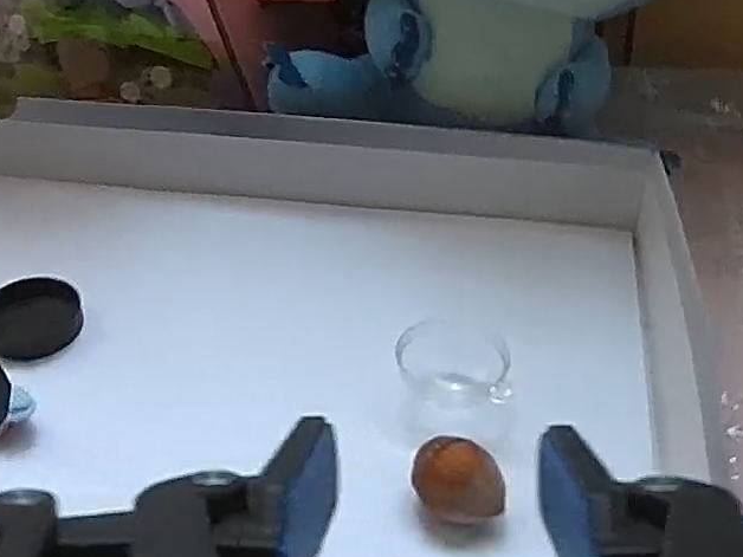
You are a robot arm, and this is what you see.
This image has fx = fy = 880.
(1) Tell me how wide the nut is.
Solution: About 2 centimeters.
